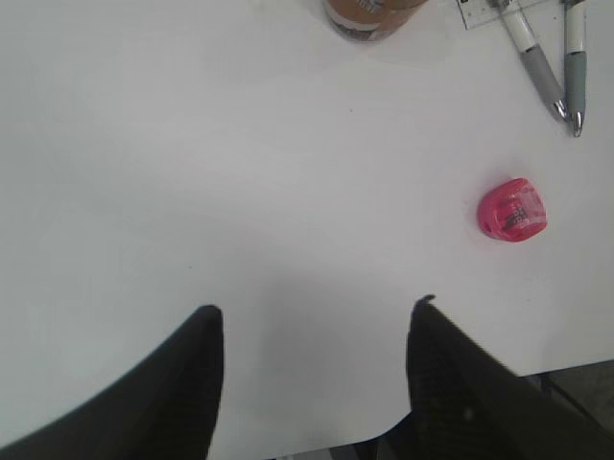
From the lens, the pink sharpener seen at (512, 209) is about 12 inches away.
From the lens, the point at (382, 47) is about 12 inches away.
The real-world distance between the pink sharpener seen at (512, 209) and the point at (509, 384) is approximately 10 inches.
